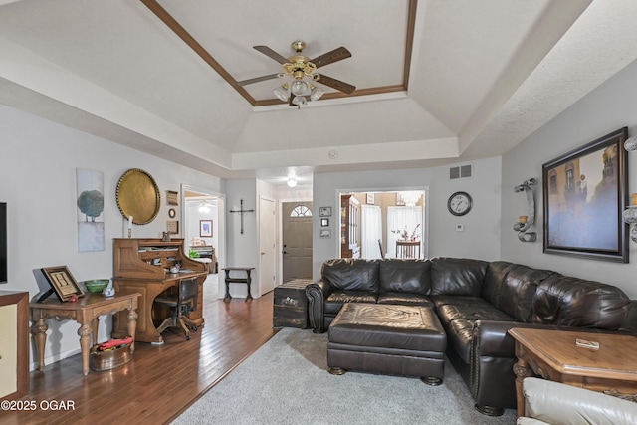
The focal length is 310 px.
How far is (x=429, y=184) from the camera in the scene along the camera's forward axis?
17.4 ft

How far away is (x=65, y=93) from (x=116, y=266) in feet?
6.50

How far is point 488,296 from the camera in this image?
12.1ft

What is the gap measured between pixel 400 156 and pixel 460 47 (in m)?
2.20

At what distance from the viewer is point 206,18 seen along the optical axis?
256 centimetres

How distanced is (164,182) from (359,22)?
343 cm

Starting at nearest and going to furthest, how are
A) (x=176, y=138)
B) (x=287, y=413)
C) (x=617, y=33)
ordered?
(x=617, y=33) → (x=287, y=413) → (x=176, y=138)

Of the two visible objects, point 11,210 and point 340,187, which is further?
point 340,187

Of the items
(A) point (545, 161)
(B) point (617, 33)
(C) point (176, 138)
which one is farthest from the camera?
(C) point (176, 138)

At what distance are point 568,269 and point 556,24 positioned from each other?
2.06m

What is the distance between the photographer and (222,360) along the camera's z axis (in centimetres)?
314

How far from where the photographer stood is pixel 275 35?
277 cm

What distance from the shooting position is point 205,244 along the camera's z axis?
10.9 metres

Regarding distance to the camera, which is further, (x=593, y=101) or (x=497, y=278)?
(x=497, y=278)

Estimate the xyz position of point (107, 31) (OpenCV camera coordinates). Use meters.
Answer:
(-1.65, -1.42, 2.47)

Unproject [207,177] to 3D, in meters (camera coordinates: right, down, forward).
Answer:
(-2.01, -0.63, 5.68)

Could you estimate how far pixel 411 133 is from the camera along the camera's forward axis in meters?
4.53

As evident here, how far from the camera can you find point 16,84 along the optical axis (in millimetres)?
2299

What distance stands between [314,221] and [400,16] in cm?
381

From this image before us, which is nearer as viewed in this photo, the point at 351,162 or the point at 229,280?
the point at 351,162

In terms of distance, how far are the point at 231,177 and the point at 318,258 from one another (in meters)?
2.29

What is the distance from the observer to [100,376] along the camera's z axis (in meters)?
2.80

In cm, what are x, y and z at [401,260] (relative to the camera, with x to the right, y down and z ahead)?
(120, 69, 453)
